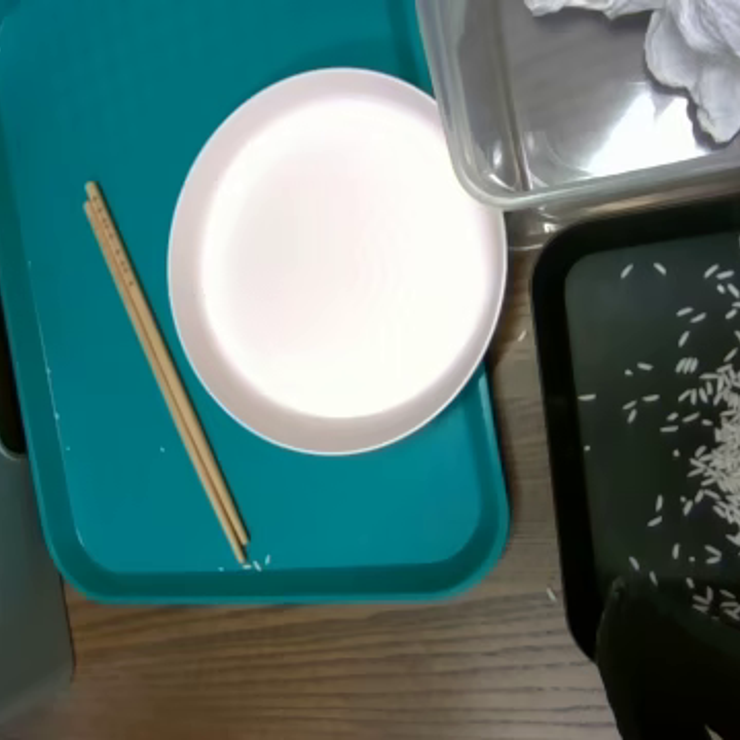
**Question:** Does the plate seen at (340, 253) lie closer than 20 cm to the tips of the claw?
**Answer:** No.

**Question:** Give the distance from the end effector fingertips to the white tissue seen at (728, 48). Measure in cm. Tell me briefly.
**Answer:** Around 25.0 cm to the white tissue seen at (728, 48).

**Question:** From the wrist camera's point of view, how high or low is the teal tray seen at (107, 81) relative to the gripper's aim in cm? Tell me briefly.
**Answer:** 6.2 cm up in the tool frame.

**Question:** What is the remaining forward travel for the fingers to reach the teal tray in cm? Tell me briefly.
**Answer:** Still 37.3 cm.

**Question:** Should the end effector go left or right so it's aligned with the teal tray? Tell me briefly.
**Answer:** Left for the teal tray.

